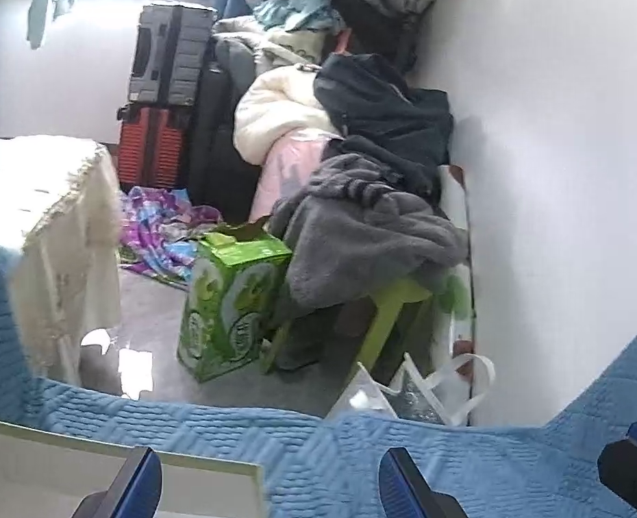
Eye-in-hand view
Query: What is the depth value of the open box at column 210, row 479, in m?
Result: 0.292 meters.
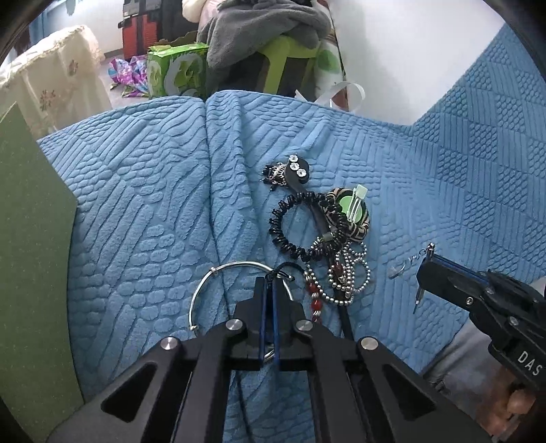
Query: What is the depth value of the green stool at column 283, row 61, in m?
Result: 0.427 meters.
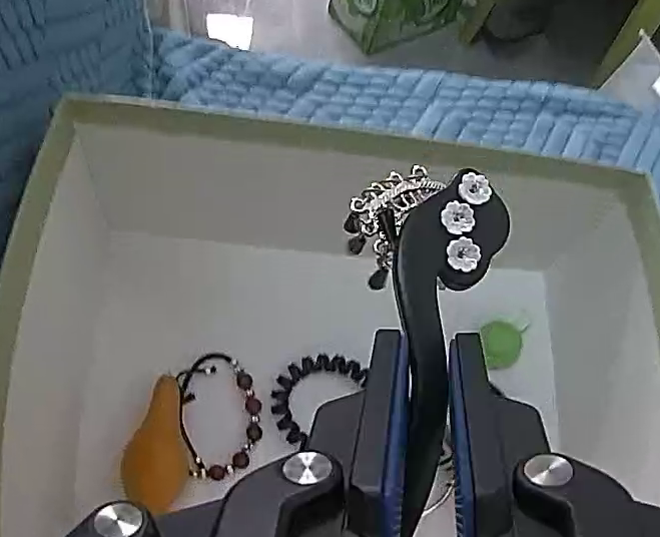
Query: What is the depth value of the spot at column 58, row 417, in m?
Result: 0.235 meters.
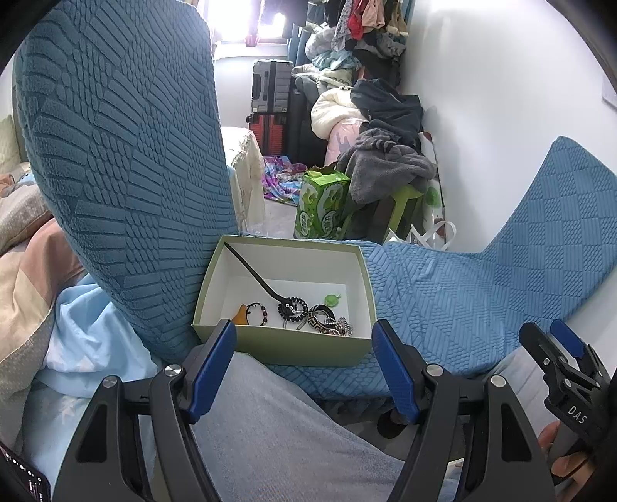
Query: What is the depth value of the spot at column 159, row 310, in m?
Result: 0.218 meters.
